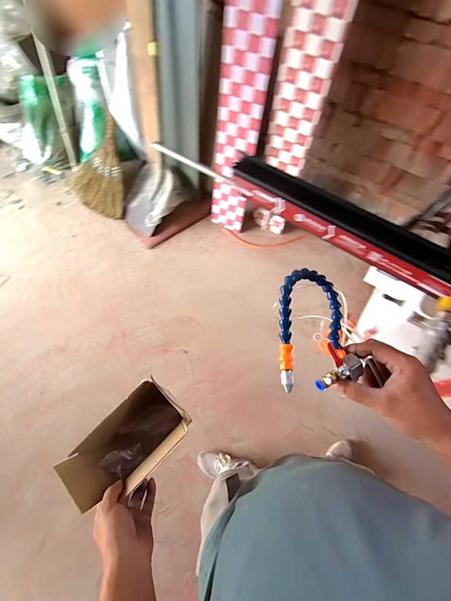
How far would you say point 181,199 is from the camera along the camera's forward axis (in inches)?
72.29

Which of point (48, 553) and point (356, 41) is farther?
point (48, 553)

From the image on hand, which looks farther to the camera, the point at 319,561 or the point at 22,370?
the point at 22,370

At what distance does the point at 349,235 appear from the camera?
31.27 inches

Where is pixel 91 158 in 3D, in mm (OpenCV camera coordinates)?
(-899, -952, 1948)

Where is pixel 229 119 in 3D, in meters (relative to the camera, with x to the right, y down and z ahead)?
(0.019, -0.797, 1.282)

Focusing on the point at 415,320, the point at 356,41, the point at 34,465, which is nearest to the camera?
the point at 415,320

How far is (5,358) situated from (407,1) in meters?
2.270

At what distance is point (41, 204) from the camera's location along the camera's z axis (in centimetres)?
196.8

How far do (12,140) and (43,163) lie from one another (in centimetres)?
36.5

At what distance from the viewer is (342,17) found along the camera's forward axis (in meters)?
0.868

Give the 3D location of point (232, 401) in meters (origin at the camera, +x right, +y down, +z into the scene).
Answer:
(0.034, 0.511, 1.475)

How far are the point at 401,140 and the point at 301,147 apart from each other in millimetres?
454

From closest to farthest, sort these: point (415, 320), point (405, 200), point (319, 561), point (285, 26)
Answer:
point (319, 561), point (415, 320), point (285, 26), point (405, 200)

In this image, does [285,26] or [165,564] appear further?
[165,564]

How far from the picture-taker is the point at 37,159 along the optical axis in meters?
2.060

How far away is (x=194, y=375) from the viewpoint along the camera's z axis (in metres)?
1.515

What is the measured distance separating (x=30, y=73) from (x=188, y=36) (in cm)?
110.5

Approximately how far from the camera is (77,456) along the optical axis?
514 millimetres

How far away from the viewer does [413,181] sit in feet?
4.714

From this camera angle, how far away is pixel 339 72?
1.187m

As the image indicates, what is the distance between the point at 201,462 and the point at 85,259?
130.7 centimetres

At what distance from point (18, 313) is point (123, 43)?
152.8 cm
